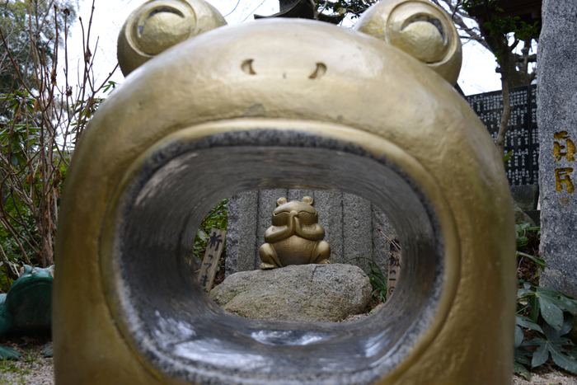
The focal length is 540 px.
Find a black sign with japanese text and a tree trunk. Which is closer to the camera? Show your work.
Black sign with japanese text: at (515, 130), depth ≈ 482.1 cm
Tree trunk: at (505, 101), depth ≈ 425.7 cm
Depths: 425.7 < 482.1
Closer: tree trunk
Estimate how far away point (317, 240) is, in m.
3.18
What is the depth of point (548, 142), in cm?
285.2
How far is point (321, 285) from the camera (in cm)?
290.3
